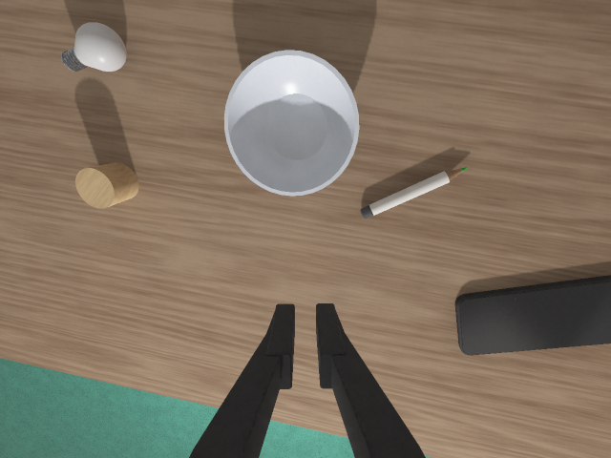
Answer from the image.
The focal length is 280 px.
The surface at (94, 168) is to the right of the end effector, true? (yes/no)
no
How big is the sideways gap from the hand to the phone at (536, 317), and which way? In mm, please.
210 mm to the right
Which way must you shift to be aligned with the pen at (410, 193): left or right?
right
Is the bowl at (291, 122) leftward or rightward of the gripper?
left
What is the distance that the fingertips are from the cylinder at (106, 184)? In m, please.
approx. 0.211 m
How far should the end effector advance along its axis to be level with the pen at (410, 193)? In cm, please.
approx. 10.1 cm
